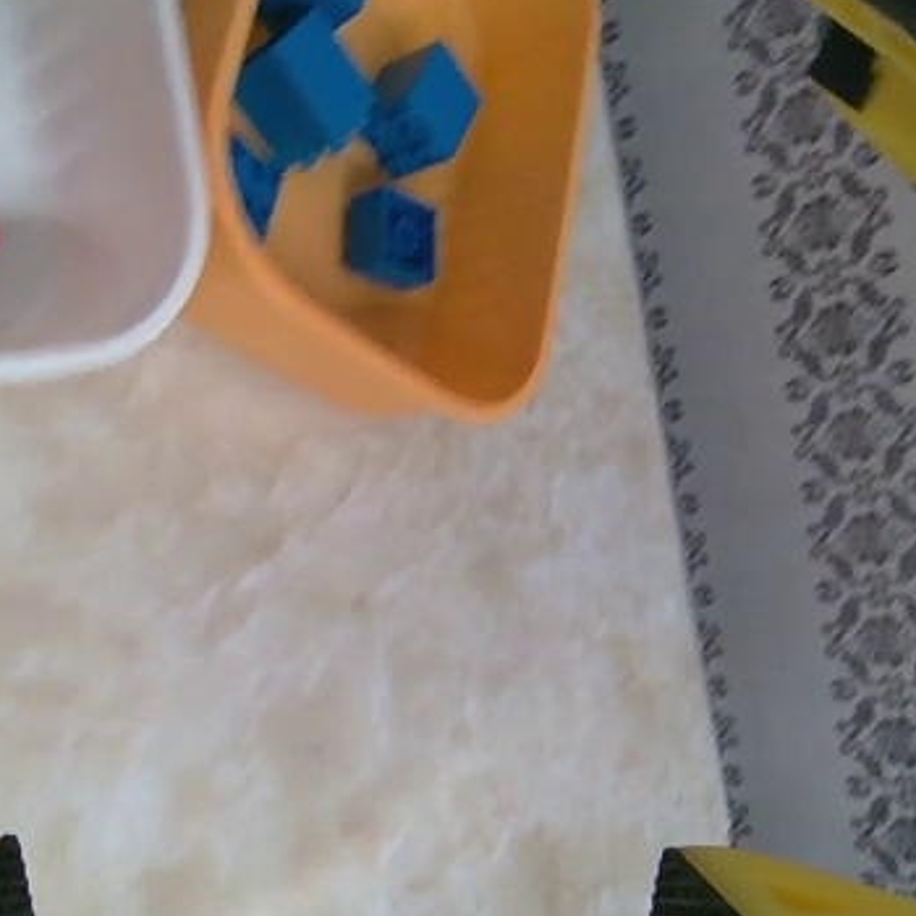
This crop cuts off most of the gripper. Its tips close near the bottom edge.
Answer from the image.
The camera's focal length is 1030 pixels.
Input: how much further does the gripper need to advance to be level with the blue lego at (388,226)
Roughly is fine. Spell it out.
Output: Three hundred forty-one millimetres.
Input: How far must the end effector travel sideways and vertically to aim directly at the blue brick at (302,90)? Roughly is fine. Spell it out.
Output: Fourteen millimetres to the left; forty-nine millimetres up.
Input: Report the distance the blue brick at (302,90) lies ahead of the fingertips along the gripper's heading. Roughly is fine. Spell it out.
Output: Three hundred fifteen millimetres.
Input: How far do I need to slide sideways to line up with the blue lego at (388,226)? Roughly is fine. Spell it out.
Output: Eighteen millimetres to the right.
